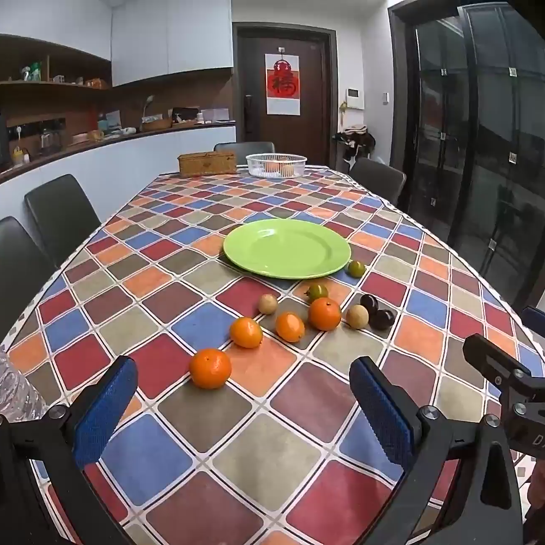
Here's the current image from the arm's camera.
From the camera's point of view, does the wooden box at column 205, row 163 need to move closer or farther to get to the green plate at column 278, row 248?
closer

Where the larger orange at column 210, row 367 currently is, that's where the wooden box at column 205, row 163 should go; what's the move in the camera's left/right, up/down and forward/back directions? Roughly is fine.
135 mm to the right, 598 mm down and 800 mm back

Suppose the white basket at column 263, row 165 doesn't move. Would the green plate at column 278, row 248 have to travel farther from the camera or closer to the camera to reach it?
farther

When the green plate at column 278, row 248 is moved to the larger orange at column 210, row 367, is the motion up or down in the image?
down

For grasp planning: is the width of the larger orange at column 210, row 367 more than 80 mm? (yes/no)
no

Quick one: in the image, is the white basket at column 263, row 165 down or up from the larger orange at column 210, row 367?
up

